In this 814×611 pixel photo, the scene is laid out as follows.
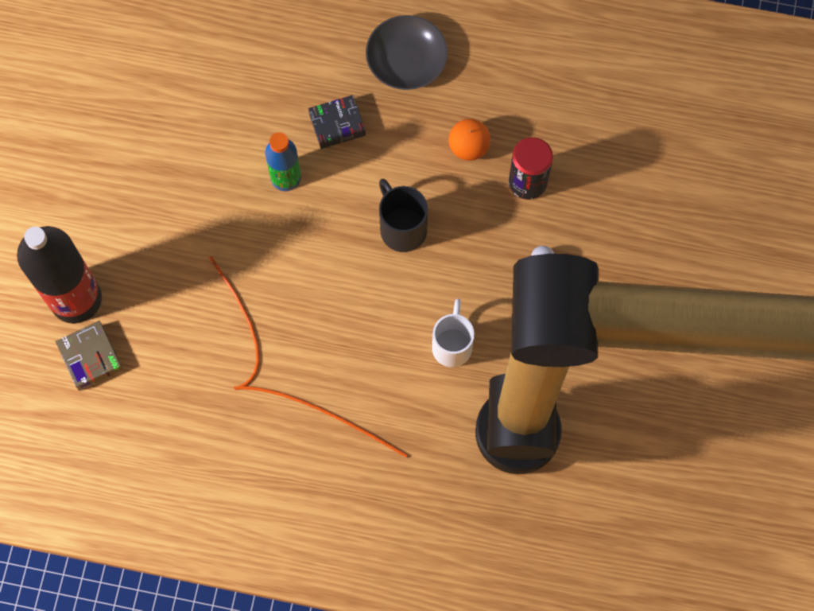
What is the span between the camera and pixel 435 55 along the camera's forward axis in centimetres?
285.4

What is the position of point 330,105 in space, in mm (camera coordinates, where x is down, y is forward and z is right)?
(-340, 2810, -131)

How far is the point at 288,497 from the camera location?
103.95 inches

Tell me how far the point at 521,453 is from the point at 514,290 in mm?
595

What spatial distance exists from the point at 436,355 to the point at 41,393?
2.118 feet

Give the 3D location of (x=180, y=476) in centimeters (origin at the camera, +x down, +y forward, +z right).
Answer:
(27.4, 265.1, -36.3)

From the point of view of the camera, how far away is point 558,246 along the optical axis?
2.76 meters

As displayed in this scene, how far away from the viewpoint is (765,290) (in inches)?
107.82

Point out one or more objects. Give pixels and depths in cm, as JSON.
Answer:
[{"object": "can", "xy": [530, 168], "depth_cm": 267.2}, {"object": "mug", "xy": [402, 217], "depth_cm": 277.3}]

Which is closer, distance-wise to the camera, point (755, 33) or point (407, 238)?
point (407, 238)

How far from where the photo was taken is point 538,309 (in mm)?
1966

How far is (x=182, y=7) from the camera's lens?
9.488ft

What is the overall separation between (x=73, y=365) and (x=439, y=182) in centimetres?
67.9

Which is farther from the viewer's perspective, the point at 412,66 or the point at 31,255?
the point at 412,66

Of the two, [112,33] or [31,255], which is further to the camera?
[112,33]

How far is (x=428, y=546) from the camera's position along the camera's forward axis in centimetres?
261.7

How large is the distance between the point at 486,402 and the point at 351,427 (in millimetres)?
221

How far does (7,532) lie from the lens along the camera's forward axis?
262.5 centimetres
